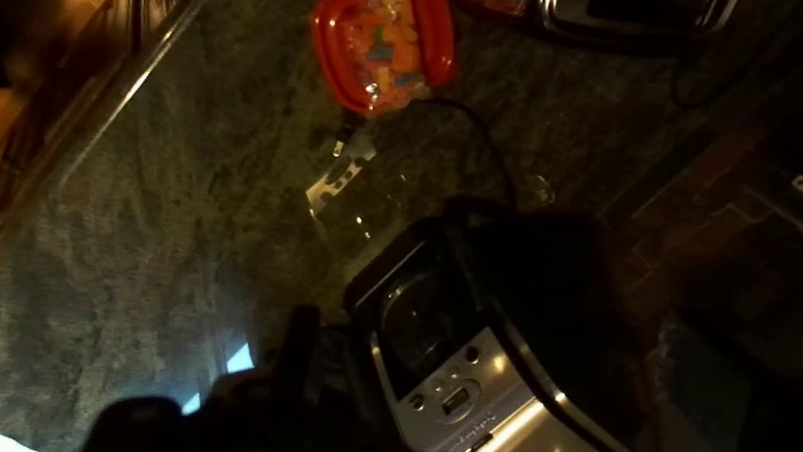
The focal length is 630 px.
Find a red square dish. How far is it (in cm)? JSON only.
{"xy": [328, 50], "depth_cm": 72.3}
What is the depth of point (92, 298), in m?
0.84
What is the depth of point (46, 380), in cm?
89.8
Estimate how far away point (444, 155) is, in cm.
86.4
